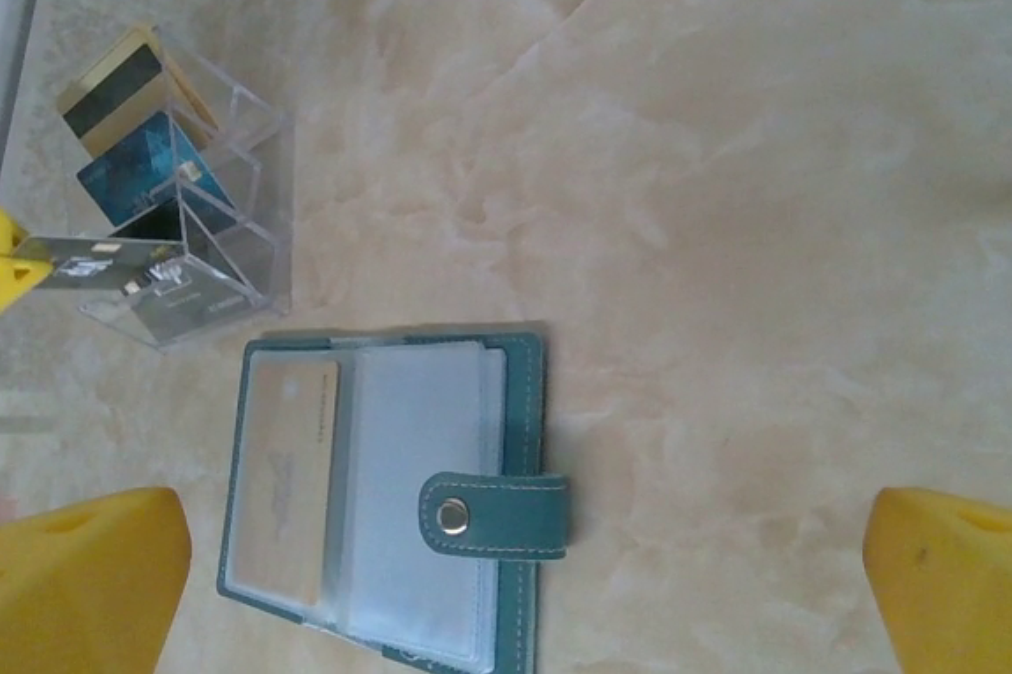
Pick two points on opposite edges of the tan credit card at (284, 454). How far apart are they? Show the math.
Actual size: about 8.6 cm
Edge pixels: (273, 594), (292, 359)
Size in pixels = sqrt((292 - 273)^2 + (594 - 359)^2) = 236 px
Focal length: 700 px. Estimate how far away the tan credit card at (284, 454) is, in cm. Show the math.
Depth = focal length * actual size / size in pixels = 700 * 8.6 / 236 = 25.5 cm
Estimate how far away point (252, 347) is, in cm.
29.8
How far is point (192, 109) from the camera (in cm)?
29.4
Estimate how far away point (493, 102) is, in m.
0.247
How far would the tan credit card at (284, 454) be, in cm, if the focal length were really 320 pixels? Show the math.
Depth = focal length * actual size / size in pixels = 320 * 8.6 / 236 = 11.7 cm
